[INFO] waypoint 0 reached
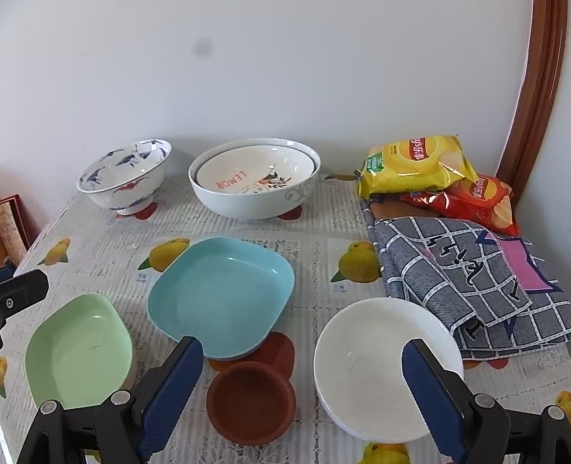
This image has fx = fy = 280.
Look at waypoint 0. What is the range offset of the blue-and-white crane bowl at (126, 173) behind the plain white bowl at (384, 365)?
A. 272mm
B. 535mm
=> A.
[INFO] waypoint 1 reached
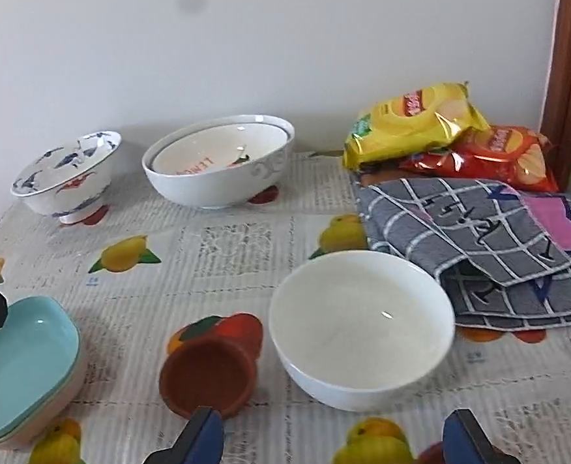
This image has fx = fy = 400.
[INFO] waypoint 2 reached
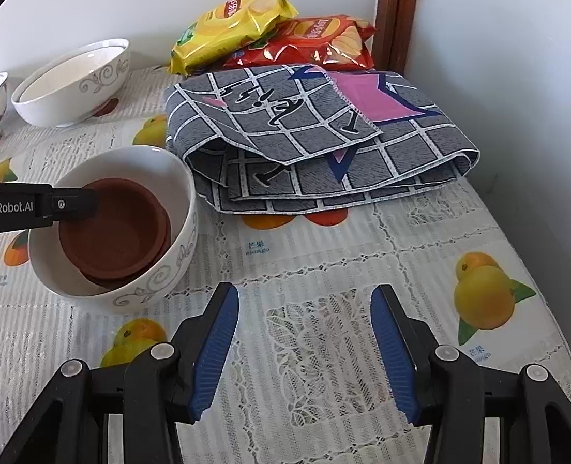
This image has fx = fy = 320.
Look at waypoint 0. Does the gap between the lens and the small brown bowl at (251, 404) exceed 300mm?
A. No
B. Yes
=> A.
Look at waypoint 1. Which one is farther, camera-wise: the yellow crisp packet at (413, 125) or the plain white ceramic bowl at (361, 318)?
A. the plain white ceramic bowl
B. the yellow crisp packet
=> B.
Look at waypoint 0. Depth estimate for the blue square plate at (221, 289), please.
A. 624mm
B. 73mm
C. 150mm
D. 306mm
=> D.
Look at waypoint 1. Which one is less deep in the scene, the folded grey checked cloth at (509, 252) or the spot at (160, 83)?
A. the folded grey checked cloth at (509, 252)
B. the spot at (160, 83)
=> A.
